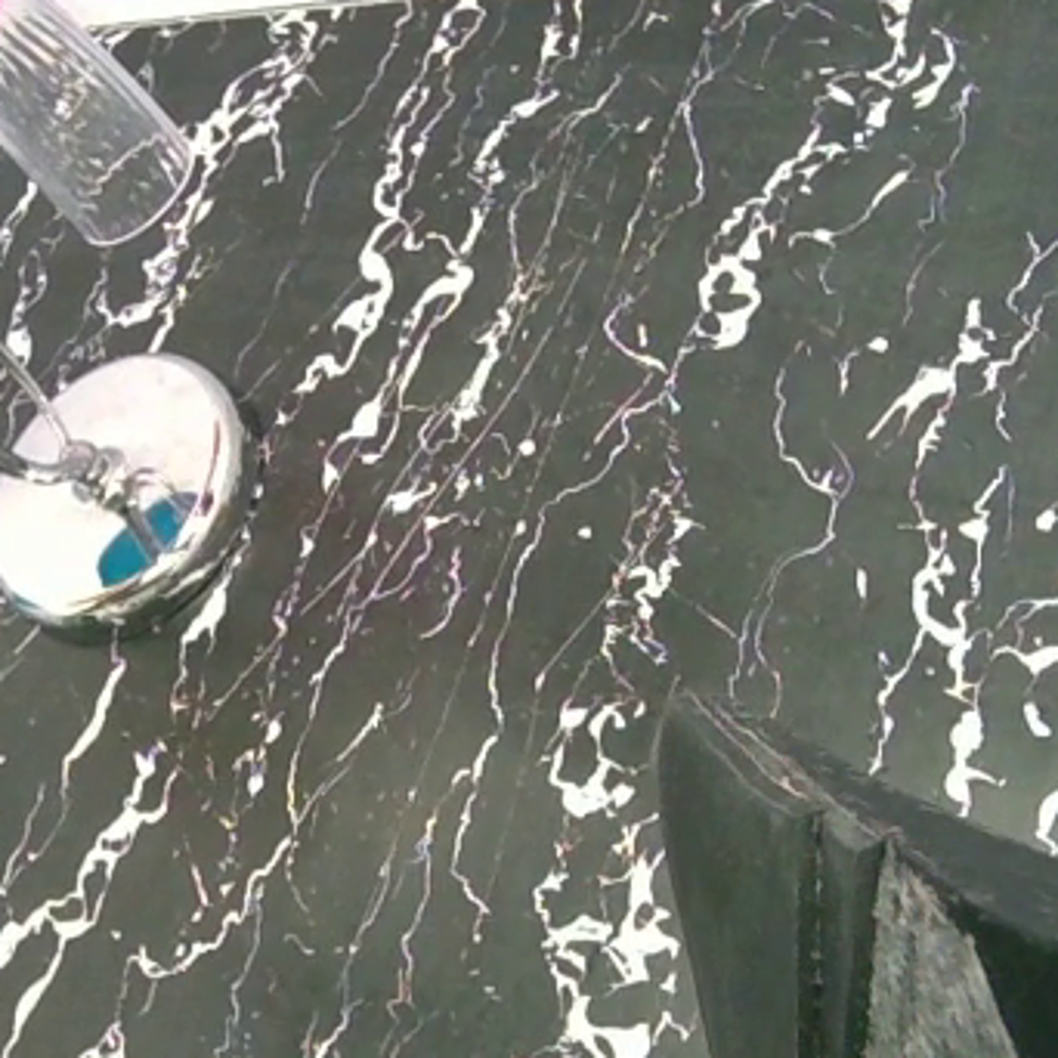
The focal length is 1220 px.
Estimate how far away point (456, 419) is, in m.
0.516
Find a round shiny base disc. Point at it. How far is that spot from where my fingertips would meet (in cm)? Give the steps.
Where the fingertips would meet: at (298, 715), depth ~ 14.9 cm
Round shiny base disc: at (75, 564), depth ~ 55.1 cm
Ahead = object depth - fingertip depth = 55.1 - 14.9 = 40.2 cm
Right of the fingertips ~ -12.2 cm
Down from the fingertips ~ -2.3 cm
Distance = sqrt(ahead**2 + right**2 + down**2) = sqrt(40.2**2 + (-12.2)**2 + (-2.3)**2) = 42.1 cm
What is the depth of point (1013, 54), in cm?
46.8
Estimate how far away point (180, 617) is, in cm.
53.9
